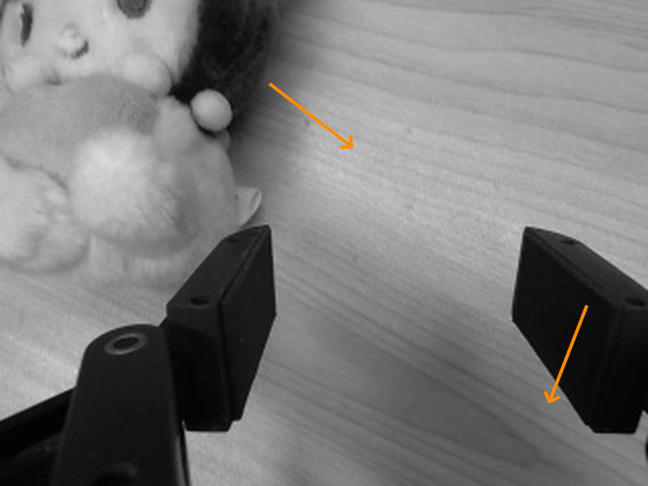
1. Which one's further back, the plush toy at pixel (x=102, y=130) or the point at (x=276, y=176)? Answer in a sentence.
The point at (x=276, y=176) is the more distant one.
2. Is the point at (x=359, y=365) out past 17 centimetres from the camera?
No
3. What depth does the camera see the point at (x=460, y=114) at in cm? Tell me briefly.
Roughly 14.1 centimetres.
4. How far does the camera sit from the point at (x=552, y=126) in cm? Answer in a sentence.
I'd say 13.8 centimetres.
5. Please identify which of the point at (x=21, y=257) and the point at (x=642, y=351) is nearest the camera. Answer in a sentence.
The point at (x=642, y=351) sits closer.
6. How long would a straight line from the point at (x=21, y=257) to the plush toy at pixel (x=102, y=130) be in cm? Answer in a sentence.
I get 3.1 centimetres.
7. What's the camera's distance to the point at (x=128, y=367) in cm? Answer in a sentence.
The depth is 6.2 centimetres.
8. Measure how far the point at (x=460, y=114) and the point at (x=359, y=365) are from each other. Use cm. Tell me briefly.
Roughly 8.6 centimetres in a straight line.
